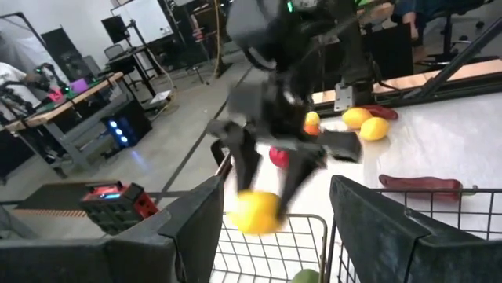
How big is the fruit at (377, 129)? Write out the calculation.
Actual span ≈ 6.0 cm
Edge pixels: (361, 129), (388, 129)
Span in pixels = 388 - 361 = 27 px
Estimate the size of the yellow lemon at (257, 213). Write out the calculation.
Actual span ≈ 4.6 cm
Edge pixels: (233, 213), (276, 213)
Span in pixels = 276 - 233 = 43 px
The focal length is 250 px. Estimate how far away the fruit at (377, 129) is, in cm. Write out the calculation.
Distance from the camera = focal length × actual span / span in pixels = 250 × 6.0 / 27 = 55.6 cm
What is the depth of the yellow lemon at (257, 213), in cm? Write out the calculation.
Distance from the camera = focal length × actual span / span in pixels = 250 × 4.6 / 43 = 26.7 cm
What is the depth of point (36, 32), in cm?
350.1
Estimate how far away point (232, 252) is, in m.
0.489
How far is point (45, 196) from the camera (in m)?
3.121
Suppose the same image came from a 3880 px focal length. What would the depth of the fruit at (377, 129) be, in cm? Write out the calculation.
Distance from the camera = focal length × actual span / span in pixels = 3880 × 6.0 / 27 = 862.2 cm
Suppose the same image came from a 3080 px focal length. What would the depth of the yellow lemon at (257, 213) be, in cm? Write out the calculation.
Distance from the camera = focal length × actual span / span in pixels = 3080 × 4.6 / 43 = 329.5 cm
